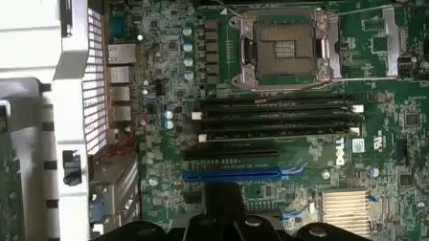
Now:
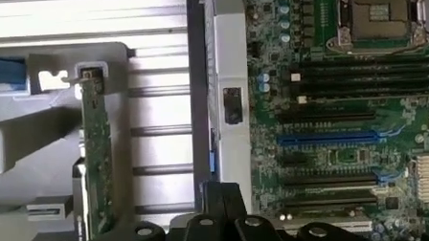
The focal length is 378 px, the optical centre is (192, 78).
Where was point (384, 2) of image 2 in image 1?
[289, 39]
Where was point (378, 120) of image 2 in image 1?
[284, 157]
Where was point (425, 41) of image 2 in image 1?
[330, 78]
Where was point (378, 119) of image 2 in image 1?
[284, 155]
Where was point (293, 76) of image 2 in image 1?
[194, 115]
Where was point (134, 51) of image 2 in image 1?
[49, 85]
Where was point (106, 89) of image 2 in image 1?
[10, 127]
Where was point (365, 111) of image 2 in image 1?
[270, 148]
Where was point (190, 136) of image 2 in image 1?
hidden
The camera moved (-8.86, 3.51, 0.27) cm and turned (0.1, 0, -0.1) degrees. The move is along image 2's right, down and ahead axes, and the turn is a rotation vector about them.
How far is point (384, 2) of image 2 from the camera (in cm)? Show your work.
In image 1: (289, 39)
Lens distortion: small
With the camera's turn undone = (289, 39) rotated by (-0.1, 0, 0.1) degrees = (289, 40)
Disparity in x = 289 - 384 = -95 px
Pixels from centre = 289 - 192 = 97 px
Depth = (focal length * move right - pixels from centre * move ahead) / disparity = (378 * (-8.86) - 97 * 0.27) / (-95) = (-3349.08 - 26.19) / (-95) = -3375.27 / (-95) = 35.5 cm
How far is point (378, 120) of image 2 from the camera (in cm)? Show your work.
In image 1: (284, 157)
Lens distortion: small
With the camera's turn undone = (284, 157) rotated by (-0.1, 0, 0.1) degrees = (284, 158)
Disparity in x = 284 - 378 = -94 px
Pixels from centre = 284 - 192 = 92 px
Depth = (focal length * move right - pixels from centre * move ahead) / disparity = (378 * (-8.86) - 92 * 0.27) / (-94) = (-3349.08 - 24.84) / (-94) = -3373.92 / (-94) = 35.9 cm
